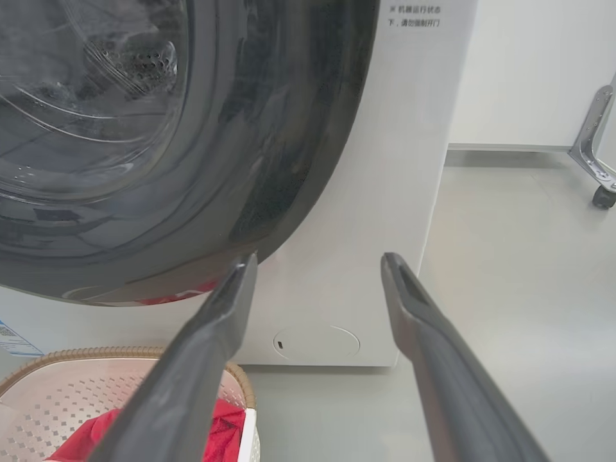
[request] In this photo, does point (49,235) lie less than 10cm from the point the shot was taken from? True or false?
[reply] False.
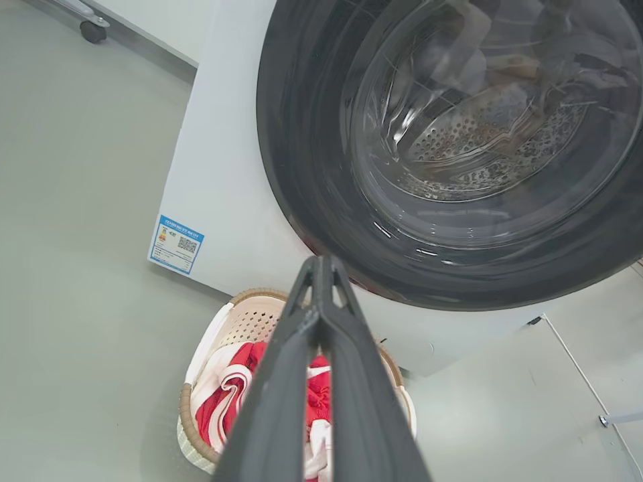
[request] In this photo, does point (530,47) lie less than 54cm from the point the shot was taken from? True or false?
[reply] True.
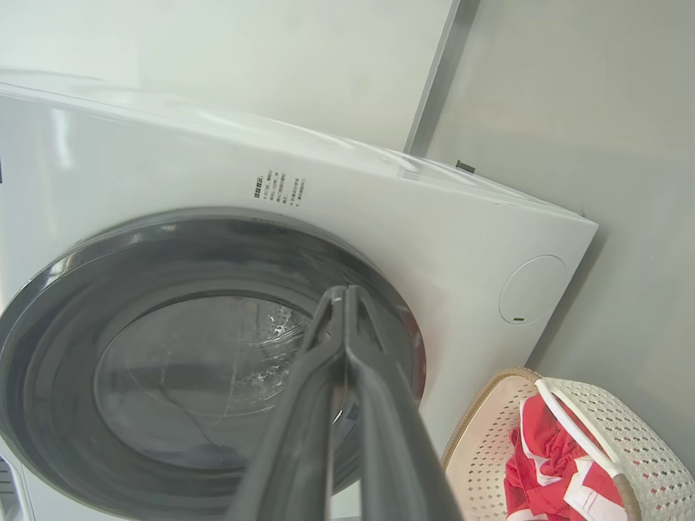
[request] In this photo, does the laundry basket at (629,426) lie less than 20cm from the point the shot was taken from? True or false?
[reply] False.
